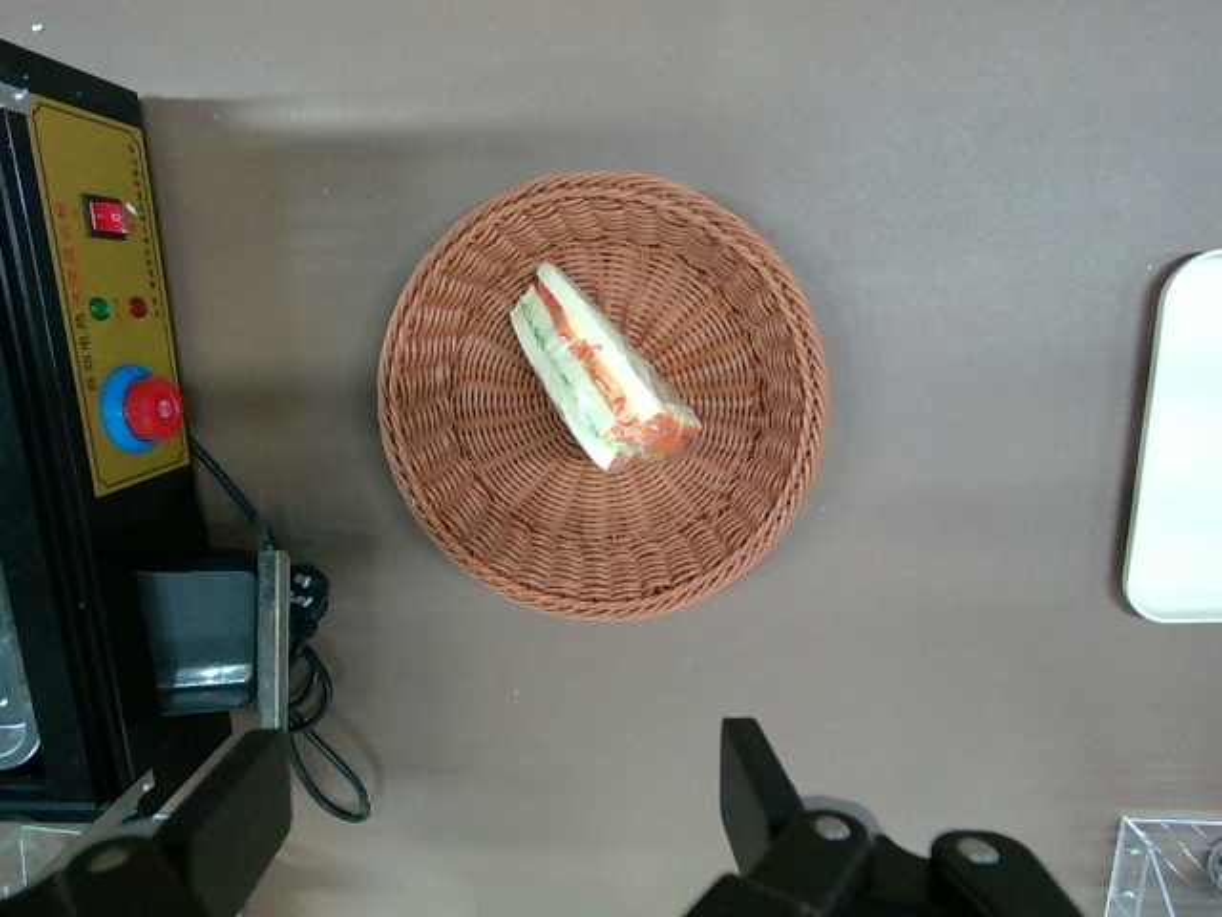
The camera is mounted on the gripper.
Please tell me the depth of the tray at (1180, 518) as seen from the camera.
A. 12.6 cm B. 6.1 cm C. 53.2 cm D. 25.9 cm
C

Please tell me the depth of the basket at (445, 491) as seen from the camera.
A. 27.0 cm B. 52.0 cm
B

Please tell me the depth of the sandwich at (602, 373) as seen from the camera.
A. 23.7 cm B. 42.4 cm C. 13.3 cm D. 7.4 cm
B

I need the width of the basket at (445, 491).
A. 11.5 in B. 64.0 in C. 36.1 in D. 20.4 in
A

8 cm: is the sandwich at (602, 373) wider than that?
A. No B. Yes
A

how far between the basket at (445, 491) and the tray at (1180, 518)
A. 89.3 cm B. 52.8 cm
B

